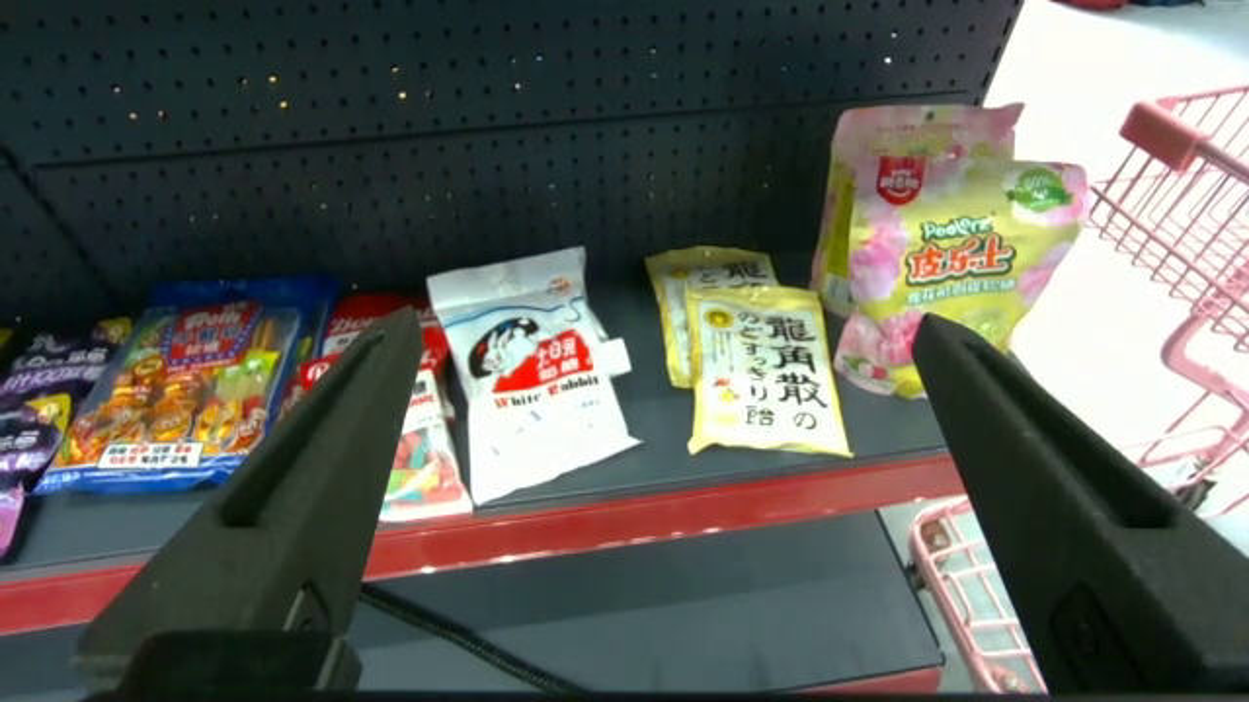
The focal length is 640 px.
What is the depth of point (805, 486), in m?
0.516
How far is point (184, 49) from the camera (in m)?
0.491
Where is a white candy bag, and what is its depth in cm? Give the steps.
Position in the image: (531, 351)
Opposite edges: (464, 388), (611, 356)
Span in pixels = √((611 − 464)² + (388 − 356)²) = 150 px
Physical span ≈ 12.5 cm
Distance from the camera = focal length × physical span / span in pixels = 640 × 12.5 / 150 = 53.3 cm
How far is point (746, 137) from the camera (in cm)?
61.4
